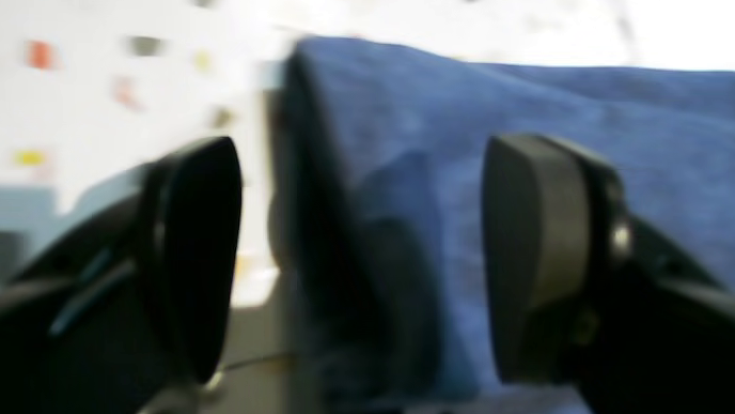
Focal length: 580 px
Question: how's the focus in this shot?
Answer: very blurry

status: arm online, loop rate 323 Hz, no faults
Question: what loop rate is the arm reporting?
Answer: The arm is reporting a loop rate of 323 Hz.

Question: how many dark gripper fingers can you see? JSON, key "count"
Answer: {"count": 2}

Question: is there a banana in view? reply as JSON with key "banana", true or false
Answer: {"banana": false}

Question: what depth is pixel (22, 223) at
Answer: 14.6 cm

